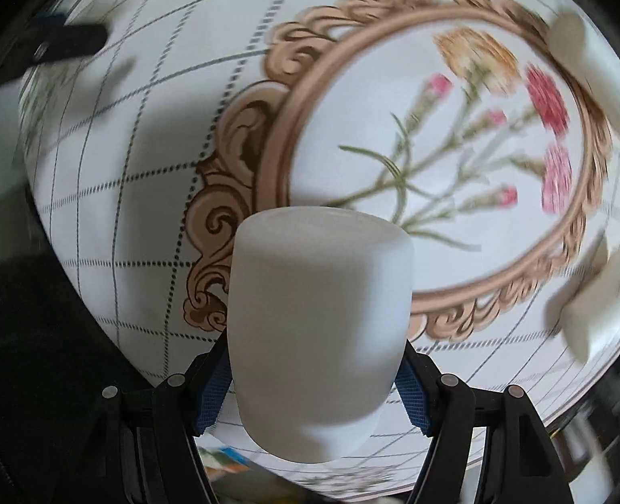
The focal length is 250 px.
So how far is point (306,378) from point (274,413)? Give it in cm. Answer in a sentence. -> Taking depth into account, point (306,378) and point (274,413) are 2.6 cm apart.
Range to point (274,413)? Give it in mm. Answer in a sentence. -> Along the camera's viewing axis, point (274,413) is 78 mm out.
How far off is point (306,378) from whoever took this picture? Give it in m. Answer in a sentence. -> Point (306,378) has a depth from the camera of 0.071 m.
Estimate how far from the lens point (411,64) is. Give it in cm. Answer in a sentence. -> The camera is separated from point (411,64) by 9.9 cm.
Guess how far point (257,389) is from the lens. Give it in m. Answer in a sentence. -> From the viewpoint of this photo, point (257,389) is 0.079 m away.
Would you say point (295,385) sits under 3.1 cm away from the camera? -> No.
